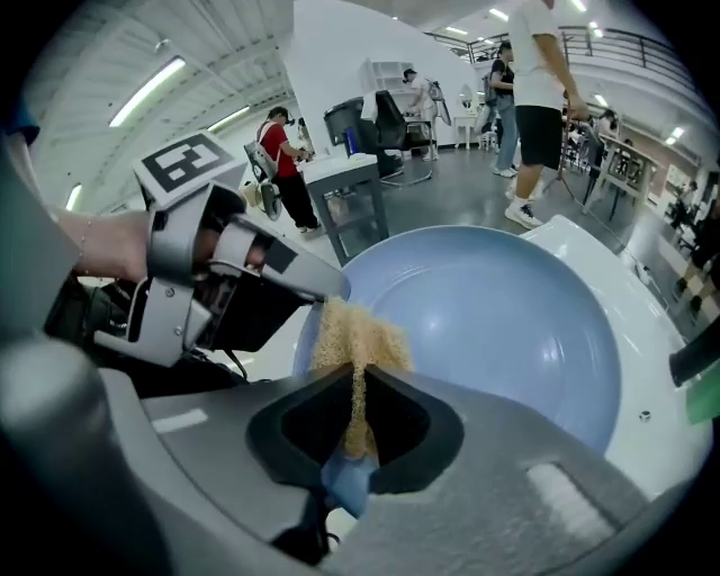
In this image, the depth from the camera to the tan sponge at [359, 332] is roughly 11.4cm.
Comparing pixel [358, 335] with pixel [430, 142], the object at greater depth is pixel [430, 142].
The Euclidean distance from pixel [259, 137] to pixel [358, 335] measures 201.2cm.
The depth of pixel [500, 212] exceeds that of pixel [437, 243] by 86.5cm.
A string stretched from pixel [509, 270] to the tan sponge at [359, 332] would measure 14.9cm.
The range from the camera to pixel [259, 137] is 118.4cm.
